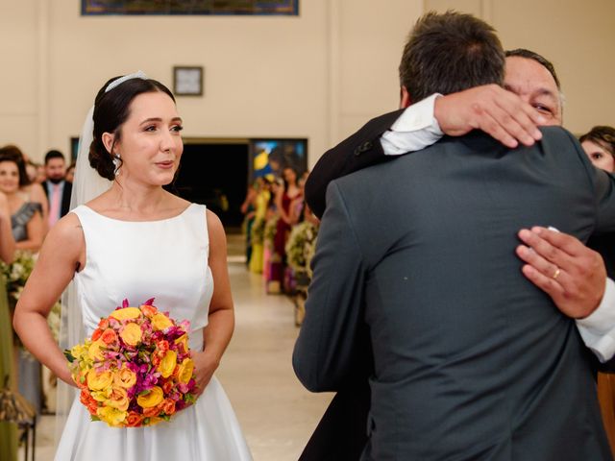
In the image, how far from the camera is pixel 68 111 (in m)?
17.2

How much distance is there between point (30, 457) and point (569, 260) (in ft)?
15.1

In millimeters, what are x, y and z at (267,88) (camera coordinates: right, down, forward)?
(-770, -2738, 17500)

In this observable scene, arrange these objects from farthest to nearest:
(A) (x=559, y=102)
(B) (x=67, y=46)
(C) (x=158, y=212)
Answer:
(B) (x=67, y=46) → (C) (x=158, y=212) → (A) (x=559, y=102)

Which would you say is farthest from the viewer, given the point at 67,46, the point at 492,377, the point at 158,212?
the point at 67,46

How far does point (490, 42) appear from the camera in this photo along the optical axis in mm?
1863

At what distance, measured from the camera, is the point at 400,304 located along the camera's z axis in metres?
1.80

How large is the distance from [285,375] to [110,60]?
1068 centimetres

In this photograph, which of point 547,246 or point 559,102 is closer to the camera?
point 547,246

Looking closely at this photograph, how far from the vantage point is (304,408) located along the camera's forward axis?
23.3 feet

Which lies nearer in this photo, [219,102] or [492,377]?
[492,377]

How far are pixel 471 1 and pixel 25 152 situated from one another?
9221 millimetres

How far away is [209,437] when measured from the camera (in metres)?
3.05

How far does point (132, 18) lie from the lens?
56.9 feet

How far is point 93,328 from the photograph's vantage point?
3.06 metres

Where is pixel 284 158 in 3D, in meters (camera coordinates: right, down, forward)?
(-0.44, -1.40, 17.72)

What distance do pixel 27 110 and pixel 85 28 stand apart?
191 cm

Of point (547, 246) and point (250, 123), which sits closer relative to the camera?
point (547, 246)

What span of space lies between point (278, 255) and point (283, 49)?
4728mm

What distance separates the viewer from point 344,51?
57.2 ft

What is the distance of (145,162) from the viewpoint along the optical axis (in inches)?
118

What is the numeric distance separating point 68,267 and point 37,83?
15100 mm

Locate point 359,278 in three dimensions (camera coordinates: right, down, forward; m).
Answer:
(0.11, 0.10, 1.82)
